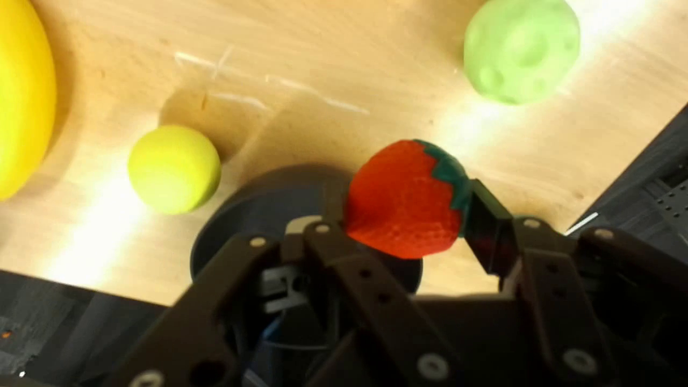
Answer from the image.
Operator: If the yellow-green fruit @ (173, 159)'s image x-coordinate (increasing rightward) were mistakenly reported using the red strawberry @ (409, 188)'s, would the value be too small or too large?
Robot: Too large.
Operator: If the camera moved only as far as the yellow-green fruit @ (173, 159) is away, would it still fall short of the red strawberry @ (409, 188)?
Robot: No.
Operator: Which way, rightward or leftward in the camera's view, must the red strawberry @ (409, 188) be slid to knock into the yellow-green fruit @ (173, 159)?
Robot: Leftward.
